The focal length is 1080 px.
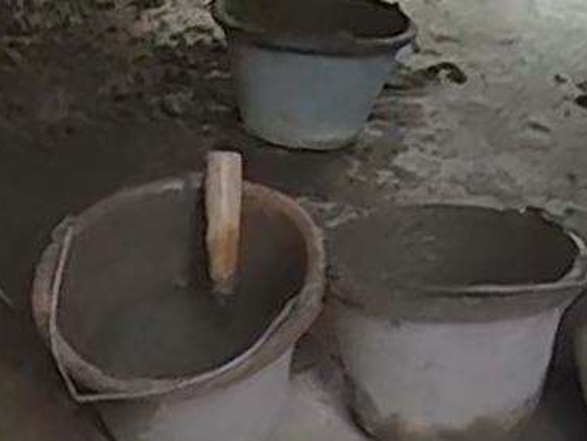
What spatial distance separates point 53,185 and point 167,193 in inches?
12.87

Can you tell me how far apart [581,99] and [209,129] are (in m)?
0.596

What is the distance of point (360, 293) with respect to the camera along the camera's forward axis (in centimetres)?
84.0

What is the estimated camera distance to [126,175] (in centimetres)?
130.6

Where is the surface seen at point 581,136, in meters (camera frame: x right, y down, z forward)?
(0.409, -0.120, 1.544)

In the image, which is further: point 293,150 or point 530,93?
point 530,93

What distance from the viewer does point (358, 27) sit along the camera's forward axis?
4.977 feet

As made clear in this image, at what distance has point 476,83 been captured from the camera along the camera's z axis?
1.710m

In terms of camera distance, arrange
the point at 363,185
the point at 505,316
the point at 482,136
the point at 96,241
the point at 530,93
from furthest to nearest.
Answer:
1. the point at 530,93
2. the point at 482,136
3. the point at 363,185
4. the point at 96,241
5. the point at 505,316

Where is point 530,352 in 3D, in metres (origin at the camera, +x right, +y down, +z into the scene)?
(0.182, 0.101, 0.839)

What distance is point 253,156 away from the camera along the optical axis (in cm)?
144.3

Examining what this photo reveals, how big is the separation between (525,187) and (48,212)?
0.614 m

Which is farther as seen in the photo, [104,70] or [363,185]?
[104,70]

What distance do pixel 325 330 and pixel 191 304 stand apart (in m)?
0.126

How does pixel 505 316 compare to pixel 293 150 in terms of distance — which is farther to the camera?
pixel 293 150

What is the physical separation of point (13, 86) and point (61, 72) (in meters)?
0.095

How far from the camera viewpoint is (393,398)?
889 mm

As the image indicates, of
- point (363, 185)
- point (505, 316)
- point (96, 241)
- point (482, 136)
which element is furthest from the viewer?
point (482, 136)

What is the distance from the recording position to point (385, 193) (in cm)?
137.4

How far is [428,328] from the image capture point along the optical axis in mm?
831

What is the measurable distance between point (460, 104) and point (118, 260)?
84.1cm

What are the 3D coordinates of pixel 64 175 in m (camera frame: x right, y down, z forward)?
(-0.270, -0.052, 1.258)

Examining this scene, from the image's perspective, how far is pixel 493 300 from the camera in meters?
0.803
